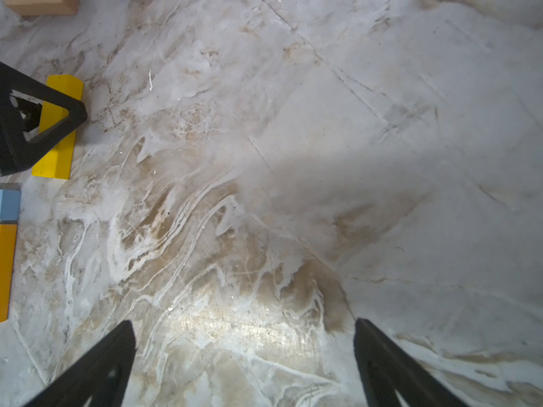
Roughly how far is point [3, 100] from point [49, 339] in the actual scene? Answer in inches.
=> 7.6
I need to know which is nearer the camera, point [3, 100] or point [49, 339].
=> point [3, 100]
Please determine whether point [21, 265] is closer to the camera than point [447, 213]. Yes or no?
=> no
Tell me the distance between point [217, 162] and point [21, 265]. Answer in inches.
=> 9.0
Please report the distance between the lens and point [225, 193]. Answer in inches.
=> 6.6
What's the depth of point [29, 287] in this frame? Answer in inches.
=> 7.8
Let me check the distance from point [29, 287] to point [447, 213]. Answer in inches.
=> 13.7
